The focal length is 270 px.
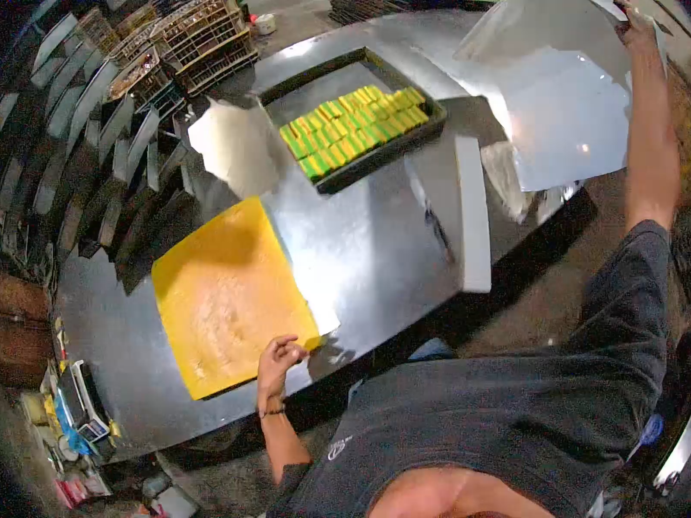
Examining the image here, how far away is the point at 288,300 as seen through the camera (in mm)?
589

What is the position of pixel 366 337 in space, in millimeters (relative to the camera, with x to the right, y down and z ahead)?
(47, 179, 584)

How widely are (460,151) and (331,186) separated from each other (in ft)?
1.209

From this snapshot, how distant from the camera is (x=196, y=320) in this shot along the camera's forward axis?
0.597 m

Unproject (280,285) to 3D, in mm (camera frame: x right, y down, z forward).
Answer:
(-151, 60, 600)

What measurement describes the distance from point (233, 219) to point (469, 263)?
0.604 m

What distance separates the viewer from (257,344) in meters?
0.571

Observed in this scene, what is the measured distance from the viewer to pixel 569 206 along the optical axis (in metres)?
0.587

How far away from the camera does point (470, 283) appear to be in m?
0.573

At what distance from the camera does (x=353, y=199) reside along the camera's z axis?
0.668 m

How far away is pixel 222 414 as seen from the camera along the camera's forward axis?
1.865 ft

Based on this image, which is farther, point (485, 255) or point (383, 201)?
point (383, 201)

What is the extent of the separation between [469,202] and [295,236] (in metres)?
0.454

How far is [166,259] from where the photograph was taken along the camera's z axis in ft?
2.124

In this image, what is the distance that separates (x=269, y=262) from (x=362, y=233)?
233mm

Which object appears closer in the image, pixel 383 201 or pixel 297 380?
pixel 297 380

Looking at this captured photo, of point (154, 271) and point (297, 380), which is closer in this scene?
point (297, 380)

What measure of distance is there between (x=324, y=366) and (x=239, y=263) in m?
0.320

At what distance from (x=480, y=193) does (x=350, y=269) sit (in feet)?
1.279

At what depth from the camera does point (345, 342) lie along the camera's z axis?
586 millimetres

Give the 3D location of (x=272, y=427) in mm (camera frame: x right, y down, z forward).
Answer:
(-134, 298, 390)
